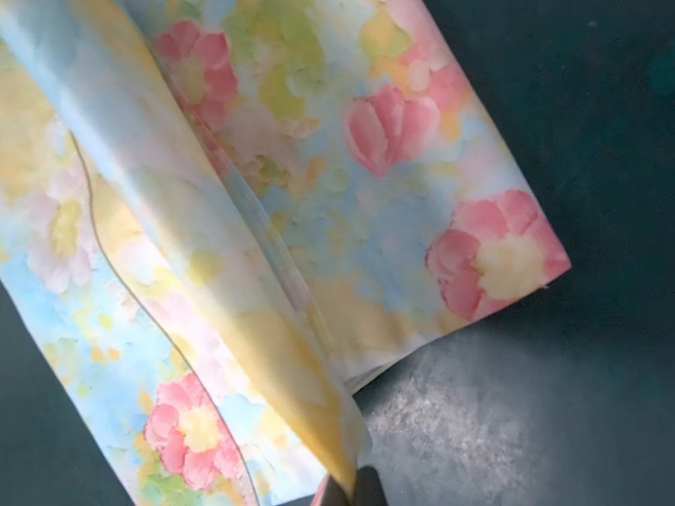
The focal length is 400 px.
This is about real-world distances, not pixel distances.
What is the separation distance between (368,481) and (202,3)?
0.171m

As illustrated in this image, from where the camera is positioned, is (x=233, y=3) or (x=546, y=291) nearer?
(x=546, y=291)

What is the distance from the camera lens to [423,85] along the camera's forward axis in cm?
14.0

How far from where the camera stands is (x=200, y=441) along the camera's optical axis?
0.182 meters

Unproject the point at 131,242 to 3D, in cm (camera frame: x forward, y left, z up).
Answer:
(17.4, 9.0, 0.4)

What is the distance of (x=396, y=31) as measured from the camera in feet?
0.464

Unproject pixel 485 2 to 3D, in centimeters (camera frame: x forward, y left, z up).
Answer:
(13.7, -5.0, 7.8)

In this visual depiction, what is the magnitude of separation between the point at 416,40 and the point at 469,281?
0.079m

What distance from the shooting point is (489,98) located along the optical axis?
138mm

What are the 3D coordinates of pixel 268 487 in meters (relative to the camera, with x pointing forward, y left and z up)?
(0.173, 0.031, -0.097)

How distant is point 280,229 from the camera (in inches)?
6.31

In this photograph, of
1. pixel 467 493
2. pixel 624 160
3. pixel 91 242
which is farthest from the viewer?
pixel 91 242

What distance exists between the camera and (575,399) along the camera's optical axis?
0.445ft

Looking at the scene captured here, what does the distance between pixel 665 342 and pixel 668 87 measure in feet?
0.238

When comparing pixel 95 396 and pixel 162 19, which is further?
pixel 95 396

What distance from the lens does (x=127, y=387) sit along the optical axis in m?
0.189

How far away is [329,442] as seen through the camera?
8.9 centimetres

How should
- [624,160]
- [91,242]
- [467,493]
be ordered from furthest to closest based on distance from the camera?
[91,242] > [467,493] > [624,160]

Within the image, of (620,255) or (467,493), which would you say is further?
(467,493)

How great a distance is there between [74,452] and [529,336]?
0.844 feet

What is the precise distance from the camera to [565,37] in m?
0.130

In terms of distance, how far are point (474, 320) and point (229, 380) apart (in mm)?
105

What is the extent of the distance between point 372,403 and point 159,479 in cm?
11.6
